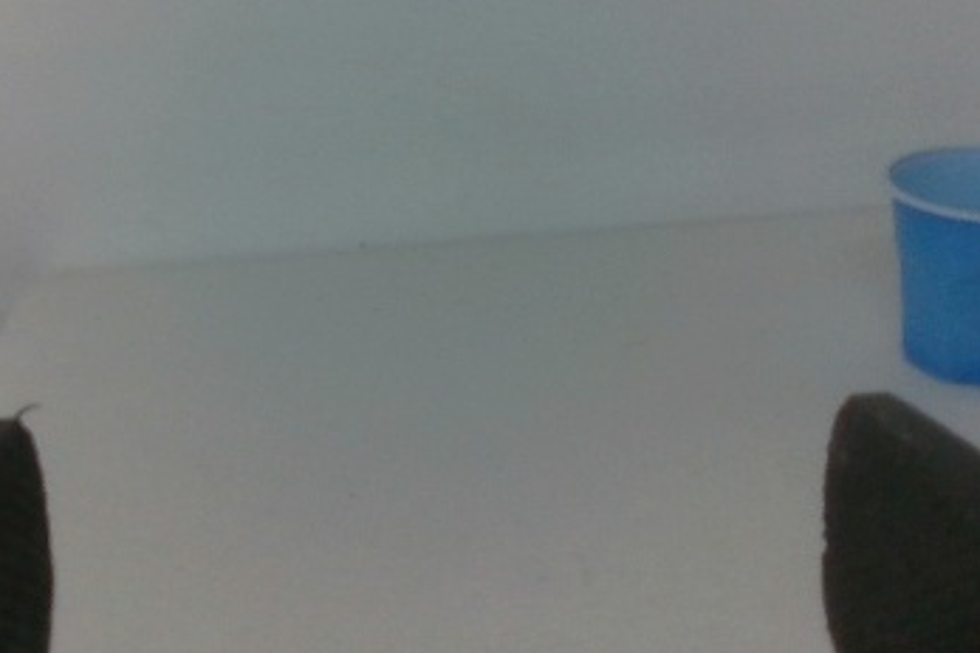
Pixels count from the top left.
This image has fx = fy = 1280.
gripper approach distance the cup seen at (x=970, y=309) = 12.8 inches
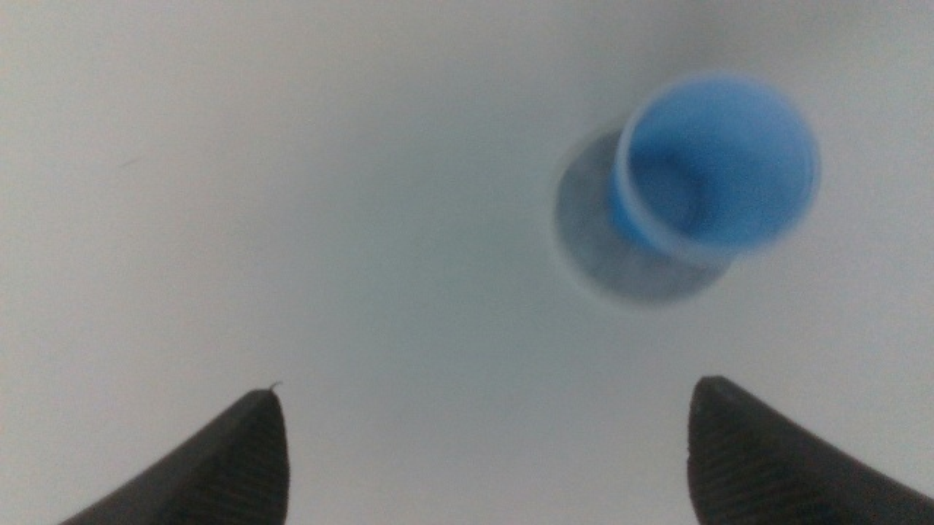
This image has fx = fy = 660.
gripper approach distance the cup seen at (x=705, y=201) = 7.6 inches
